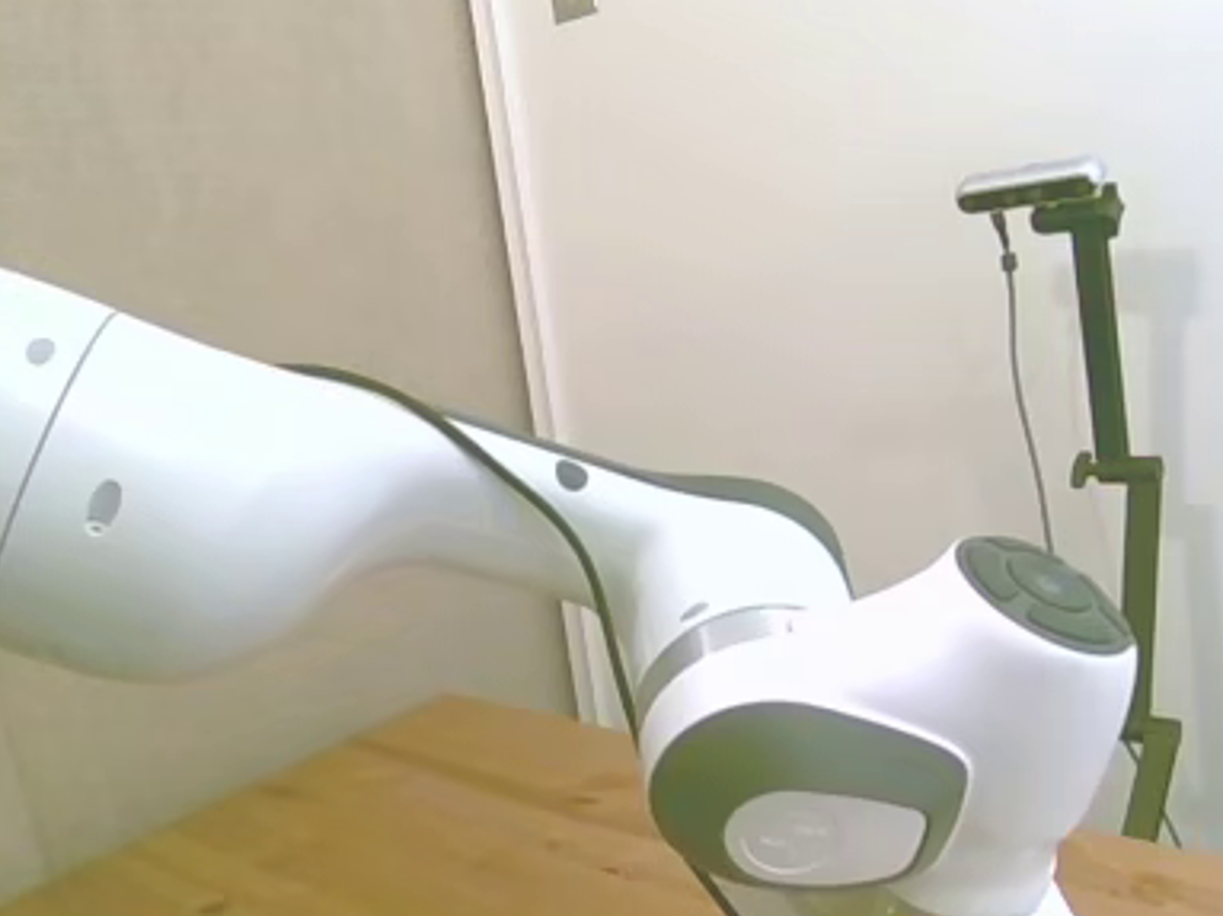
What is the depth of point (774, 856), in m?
0.43
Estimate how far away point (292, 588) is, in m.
0.38
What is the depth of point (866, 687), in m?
0.42
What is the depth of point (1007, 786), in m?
0.44
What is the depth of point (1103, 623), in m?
0.43
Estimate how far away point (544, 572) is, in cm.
50.5
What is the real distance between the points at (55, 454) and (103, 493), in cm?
1.5
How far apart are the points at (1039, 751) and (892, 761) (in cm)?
5.5
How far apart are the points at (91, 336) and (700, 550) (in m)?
0.23
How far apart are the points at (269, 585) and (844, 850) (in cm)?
21.1
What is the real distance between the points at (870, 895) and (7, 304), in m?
0.36
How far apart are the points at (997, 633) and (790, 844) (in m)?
0.10
